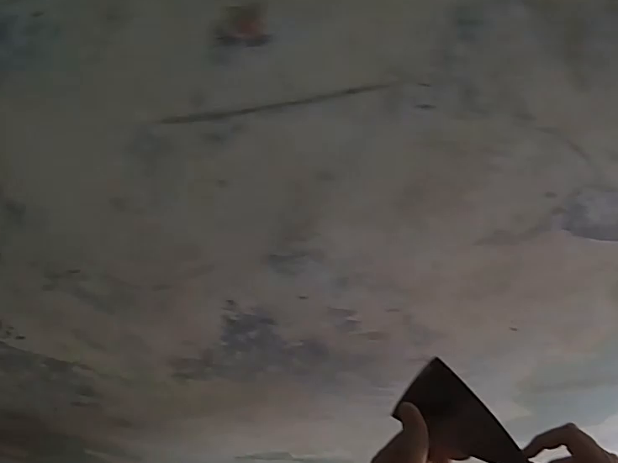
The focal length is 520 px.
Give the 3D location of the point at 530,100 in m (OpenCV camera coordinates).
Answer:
(0.103, -0.068, 0.231)

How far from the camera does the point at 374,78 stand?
23.2 cm

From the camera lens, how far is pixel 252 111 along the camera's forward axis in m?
0.25

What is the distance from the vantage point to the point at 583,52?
0.20m

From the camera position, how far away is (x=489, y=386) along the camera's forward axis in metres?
0.61

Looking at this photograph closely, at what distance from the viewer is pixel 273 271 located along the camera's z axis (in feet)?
1.24

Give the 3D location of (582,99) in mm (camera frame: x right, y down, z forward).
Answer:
(129, -71, 225)

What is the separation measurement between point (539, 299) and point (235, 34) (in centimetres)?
32.7

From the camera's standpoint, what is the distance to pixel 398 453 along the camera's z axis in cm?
38.8

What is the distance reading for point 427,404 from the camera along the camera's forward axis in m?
0.39

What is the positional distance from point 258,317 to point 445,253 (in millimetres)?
177

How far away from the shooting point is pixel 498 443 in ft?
1.19

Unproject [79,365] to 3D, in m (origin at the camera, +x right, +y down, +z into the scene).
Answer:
(-0.282, 0.144, 0.566)

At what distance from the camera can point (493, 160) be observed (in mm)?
270
